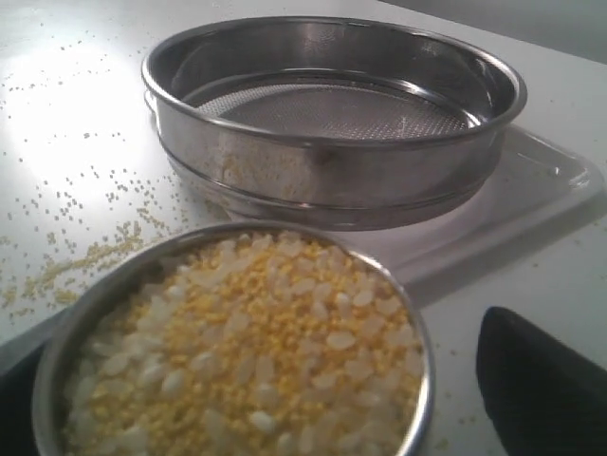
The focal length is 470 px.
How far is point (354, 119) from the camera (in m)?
0.343
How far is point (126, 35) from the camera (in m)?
0.515
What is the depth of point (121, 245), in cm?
23.1
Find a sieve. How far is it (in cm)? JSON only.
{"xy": [325, 123], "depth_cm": 33.9}
